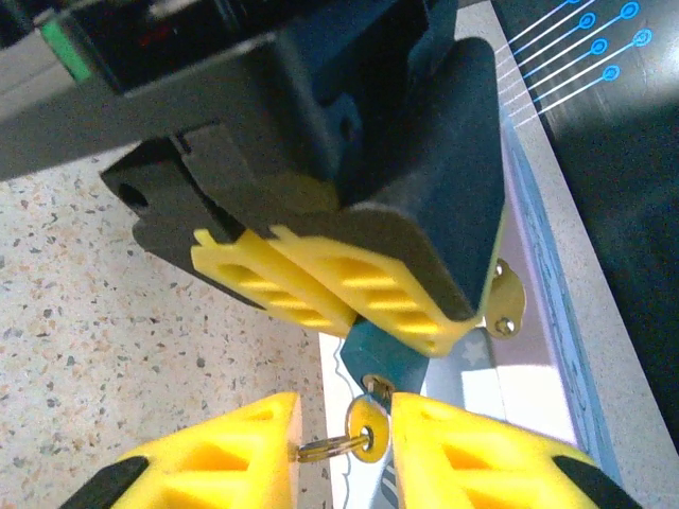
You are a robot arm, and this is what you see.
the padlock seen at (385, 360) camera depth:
92 millimetres
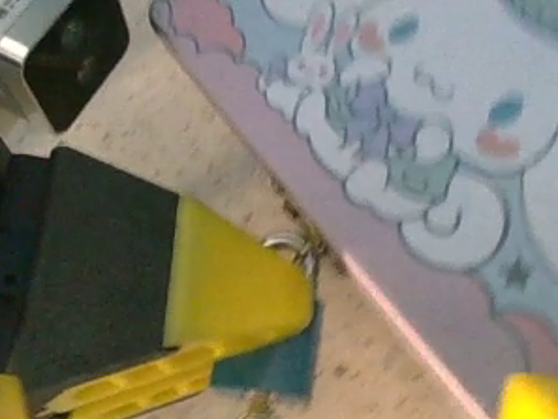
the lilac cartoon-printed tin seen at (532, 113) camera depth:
162 millimetres
